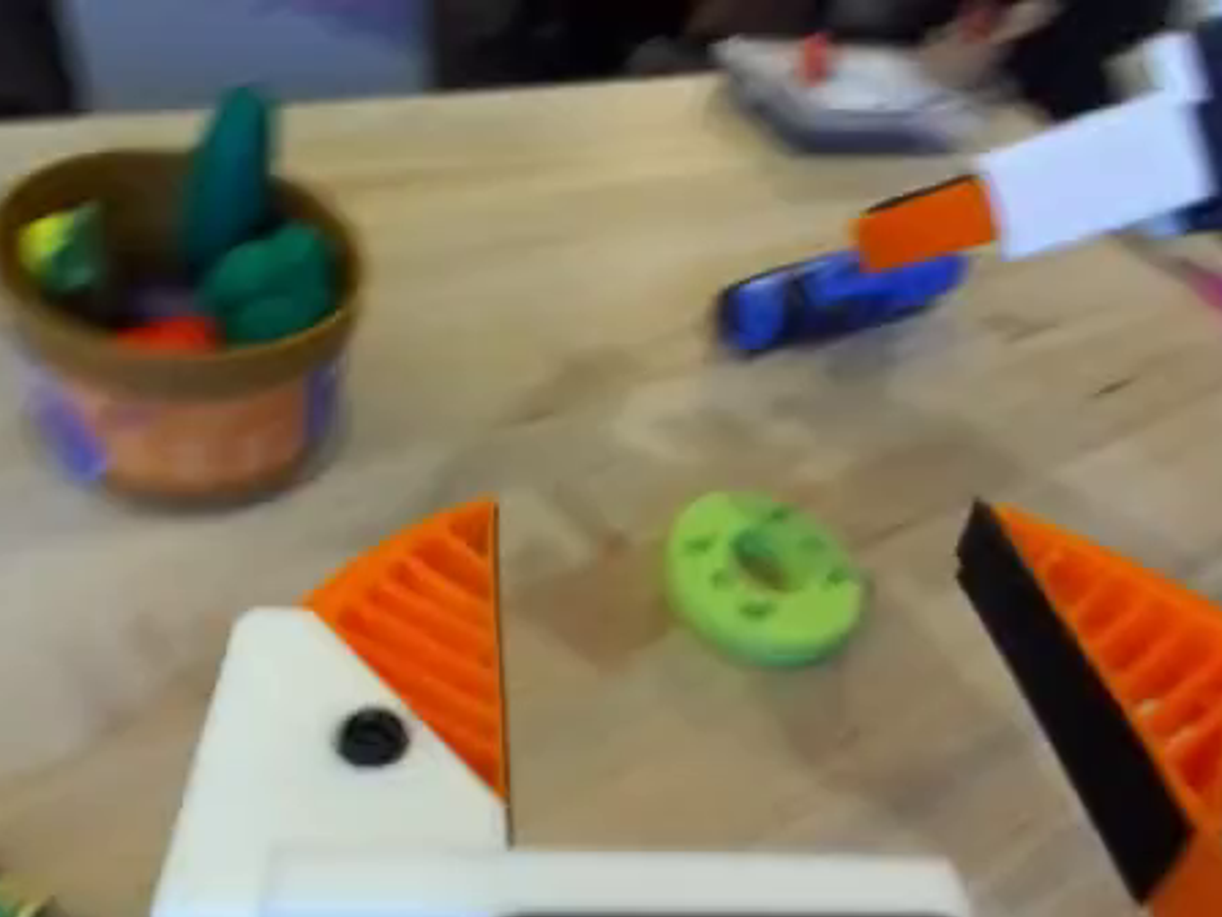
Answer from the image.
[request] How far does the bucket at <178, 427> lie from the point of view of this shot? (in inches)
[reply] 14.4 in
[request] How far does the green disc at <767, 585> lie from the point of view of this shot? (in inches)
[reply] 18.2 in
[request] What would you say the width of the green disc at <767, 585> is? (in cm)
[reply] 8.8 cm
